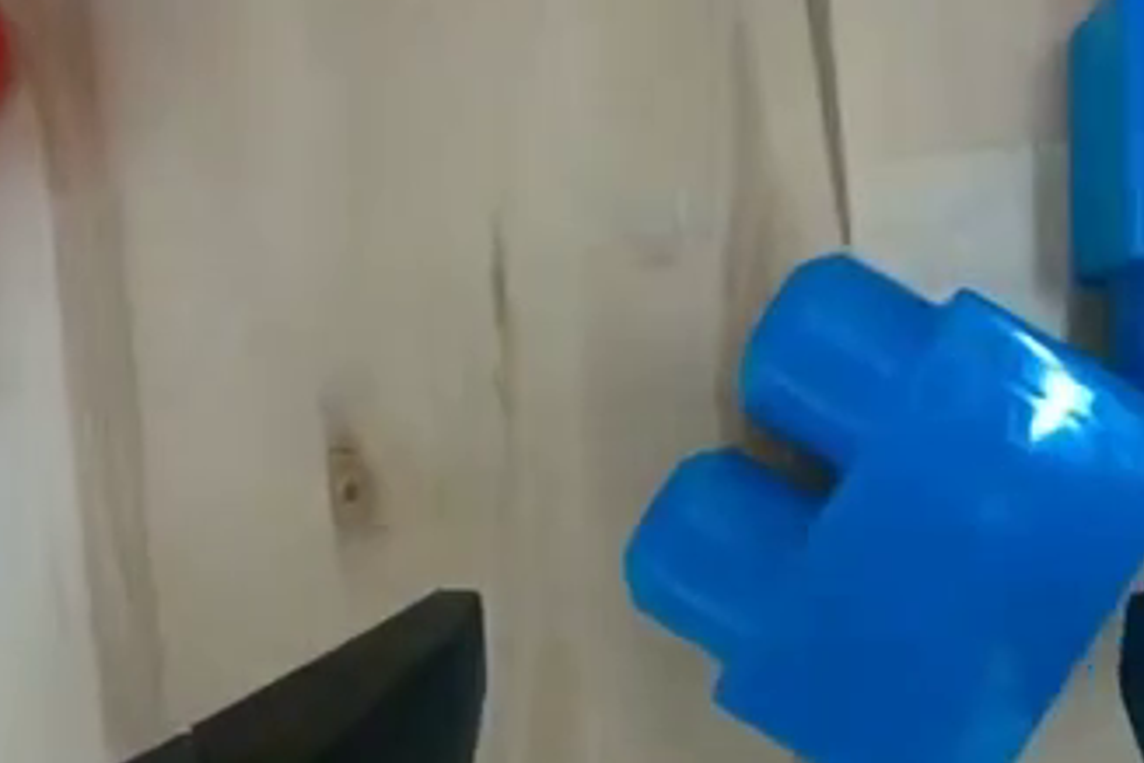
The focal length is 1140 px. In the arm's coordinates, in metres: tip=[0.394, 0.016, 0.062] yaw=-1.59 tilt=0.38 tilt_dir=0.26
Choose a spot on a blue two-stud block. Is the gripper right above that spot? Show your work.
Blue two-stud block: at (925, 547)
Where the gripper would land: (817, 589)
Offset right in the picture: about 0.014 m
Offset up in the picture: about 0.005 m
Picture right, in the arm's axes = (cos(yaw), sin(yaw)) = (cos(-1.59), sin(-1.59)) = (-0.019, -1.000)
Picture up, in the arm's axes = (-sin(yaw), cos(yaw)) = (1.000, -0.019)
Move = offset right * picture right + offset up * picture up = 0.014 * (-0.019, -1.000) + 0.005 * (1.000, -0.019) = (0.005, -0.014) m
Target = tip + move = (0.394, 0.016) + (0.005, -0.014) = (0.399, 0.002) m
Distance to move = sqrt(0.005^2 + (-0.014)^2) = 0.015 m
Lined up (within 0.02 m)? 0.015 < 0.02, so yes
